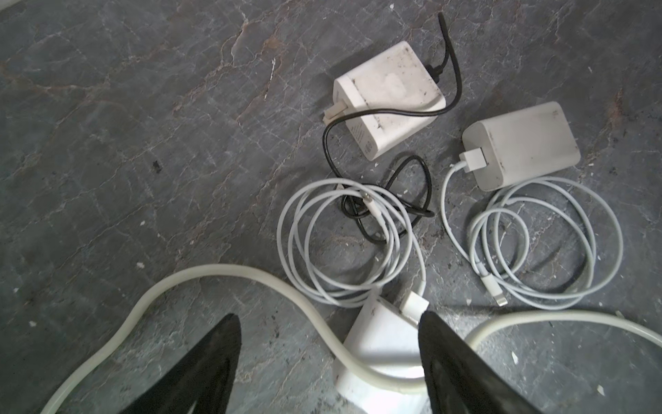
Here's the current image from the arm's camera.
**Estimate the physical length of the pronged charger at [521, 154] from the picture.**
7.3 centimeters

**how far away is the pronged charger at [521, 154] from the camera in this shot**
15.4 centimeters

